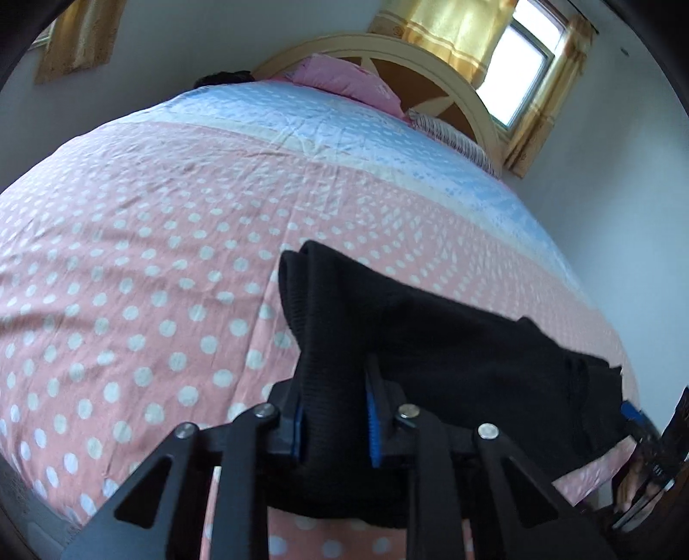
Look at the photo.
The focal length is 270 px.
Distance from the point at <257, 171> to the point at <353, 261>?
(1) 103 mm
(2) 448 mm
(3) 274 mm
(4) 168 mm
4

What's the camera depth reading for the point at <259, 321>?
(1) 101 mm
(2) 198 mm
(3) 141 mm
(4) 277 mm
3

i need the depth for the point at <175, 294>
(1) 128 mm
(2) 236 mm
1

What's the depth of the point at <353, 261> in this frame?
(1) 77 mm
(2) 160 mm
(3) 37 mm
2

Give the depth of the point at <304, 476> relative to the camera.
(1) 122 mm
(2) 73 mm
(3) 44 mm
2

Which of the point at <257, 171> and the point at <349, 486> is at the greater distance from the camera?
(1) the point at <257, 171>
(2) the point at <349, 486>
1

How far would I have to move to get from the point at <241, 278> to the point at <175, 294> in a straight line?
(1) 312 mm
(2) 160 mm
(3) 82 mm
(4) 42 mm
4

